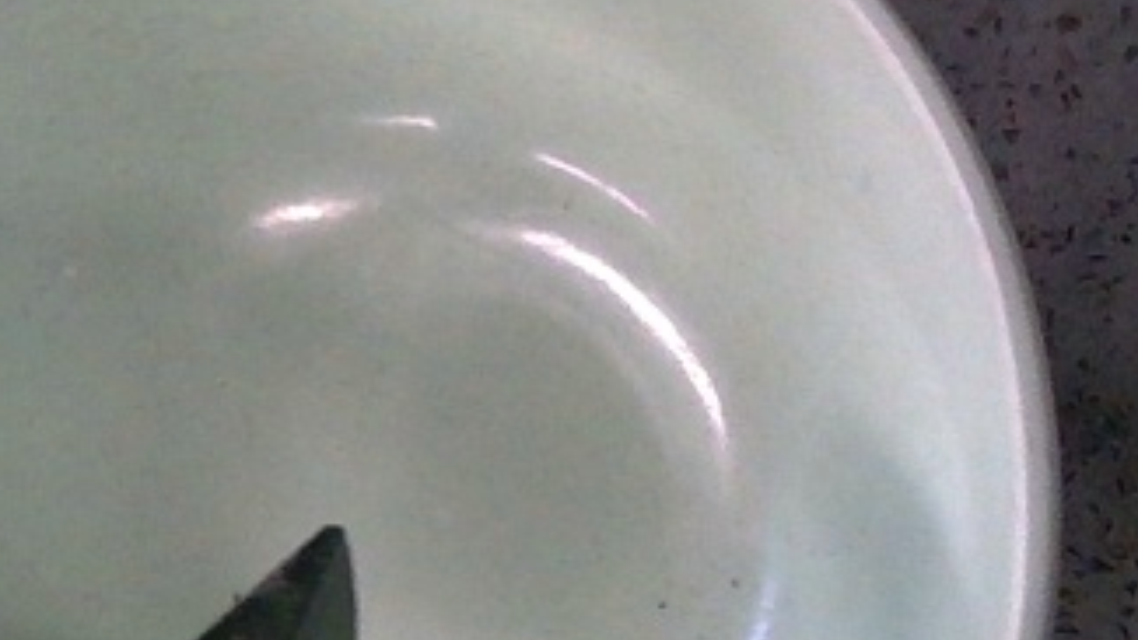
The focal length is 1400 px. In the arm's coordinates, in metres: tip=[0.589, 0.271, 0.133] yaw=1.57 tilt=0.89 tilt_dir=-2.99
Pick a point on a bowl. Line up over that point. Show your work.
Bowl: at (278, 445)
Where the gripper would land: (822, 633)
Offset right in the picture ≈ -0.069 m
Offset up in the picture ≈ 0.024 m
Picture right, in the arm's axes = (cos(yaw), sin(yaw)) = (cos(1.57), sin(1.57)) = (0.001, 1.000)
Picture up, in the arm's axes = (-sin(yaw), cos(yaw)) = (-1.000, 0.001)
Move = offset right * picture right + offset up * picture up = -0.069 * (0.001, 1.000) + 0.024 * (-1.000, 0.001) = (-0.024, -0.069) m
Goal = tip + move = (0.589, 0.271) + (-0.024, -0.069) = (0.565, 0.202) m
Distance to move = sqrt((-0.024)^2 + (-0.069)^2) = 0.073 m
Lined up before the move (within 0.02 m)? 0.073 >= 0.02, so no
